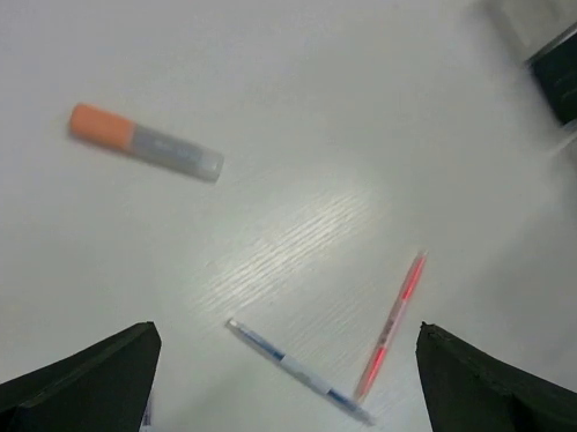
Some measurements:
**Question:** Which lateral direction should the end effector move to get clear of the red pen located at (413, 276)?
**Answer:** left

**Question:** When the red pen located at (413, 276) is moved to the blue pen located at (251, 337), does it go right or left in the photo?
**Answer:** left

